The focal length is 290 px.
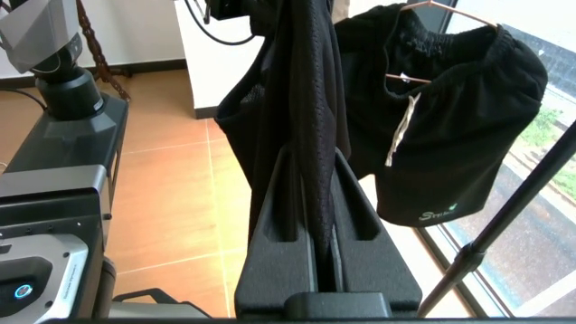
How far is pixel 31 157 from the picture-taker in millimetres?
463

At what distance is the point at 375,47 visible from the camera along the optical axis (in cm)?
47.8

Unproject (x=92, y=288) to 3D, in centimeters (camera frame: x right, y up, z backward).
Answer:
(-26.6, -17.2, -38.7)

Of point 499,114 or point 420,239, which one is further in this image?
point 420,239

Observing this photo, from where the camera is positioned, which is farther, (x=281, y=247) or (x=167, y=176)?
(x=167, y=176)

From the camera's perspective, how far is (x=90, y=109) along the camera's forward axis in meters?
0.53

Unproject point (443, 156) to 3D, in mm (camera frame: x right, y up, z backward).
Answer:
(301, 11, -568)

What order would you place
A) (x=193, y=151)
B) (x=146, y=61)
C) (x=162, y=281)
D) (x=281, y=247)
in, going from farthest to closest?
(x=146, y=61) > (x=193, y=151) > (x=162, y=281) > (x=281, y=247)

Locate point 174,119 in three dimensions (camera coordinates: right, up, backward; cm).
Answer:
(-76.9, 28.7, -193.6)

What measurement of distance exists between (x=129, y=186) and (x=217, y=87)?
82.1 centimetres

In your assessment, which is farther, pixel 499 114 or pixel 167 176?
pixel 167 176

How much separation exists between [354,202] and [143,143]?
6.171 ft

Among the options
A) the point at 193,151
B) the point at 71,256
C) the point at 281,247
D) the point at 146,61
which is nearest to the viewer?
the point at 281,247

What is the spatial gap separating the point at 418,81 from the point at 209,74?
5.102 ft

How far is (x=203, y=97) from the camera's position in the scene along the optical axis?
191.0 centimetres

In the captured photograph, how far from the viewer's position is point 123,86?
221.8cm

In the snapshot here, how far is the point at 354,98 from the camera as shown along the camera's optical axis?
53.1cm

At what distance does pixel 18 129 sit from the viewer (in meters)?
1.88

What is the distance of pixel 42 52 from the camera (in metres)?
0.43

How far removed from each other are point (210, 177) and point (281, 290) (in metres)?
1.53

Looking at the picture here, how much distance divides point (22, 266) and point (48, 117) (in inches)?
11.61

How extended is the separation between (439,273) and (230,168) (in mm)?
1119

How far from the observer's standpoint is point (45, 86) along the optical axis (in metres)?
0.48
